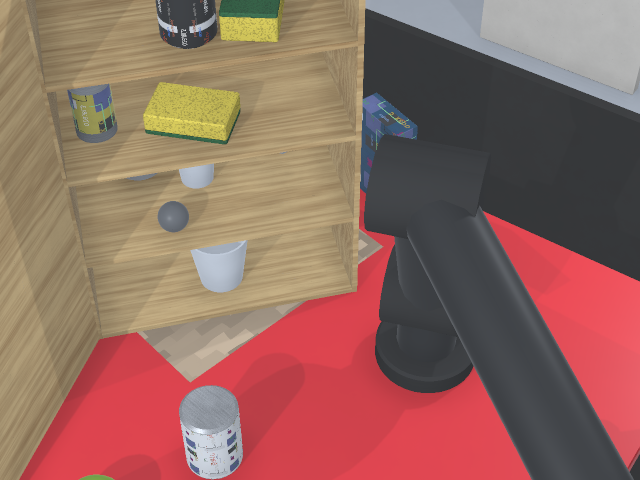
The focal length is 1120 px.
The scene depth at the sponge at (192, 113) is 5 ft.
The scene depth at the can at (211, 431) is 4 ft.
The scene depth at the ball at (173, 216) is 5 ft.
